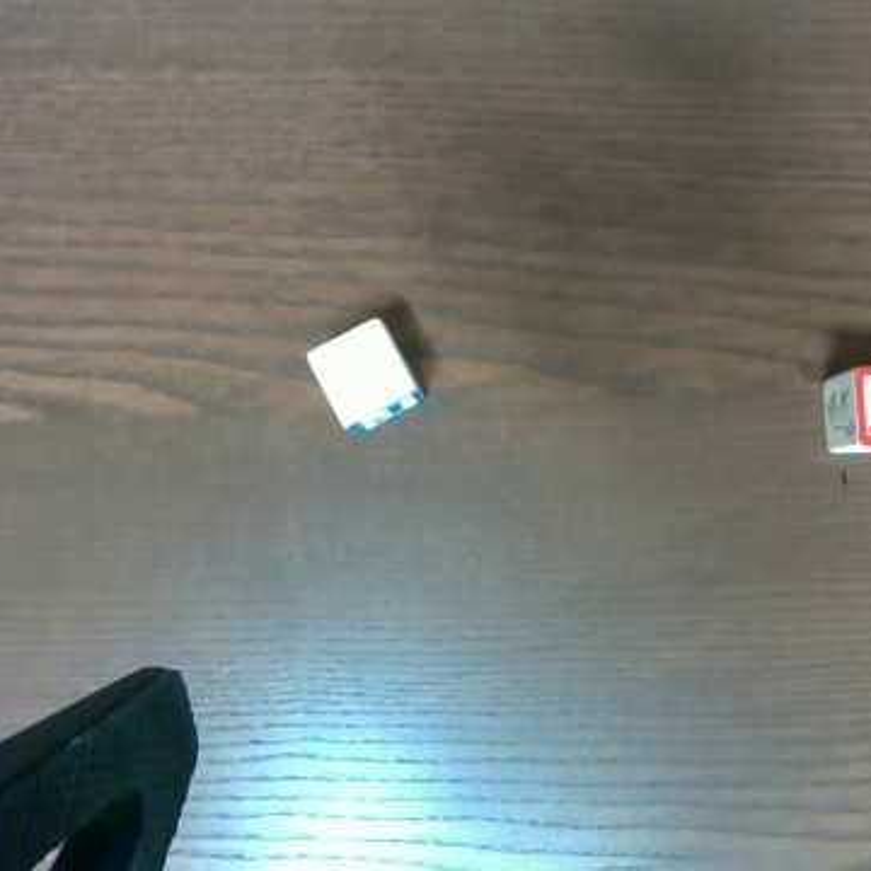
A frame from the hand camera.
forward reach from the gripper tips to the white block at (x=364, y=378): 190 mm
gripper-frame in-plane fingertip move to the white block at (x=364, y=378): Left 64 mm, then down 33 mm
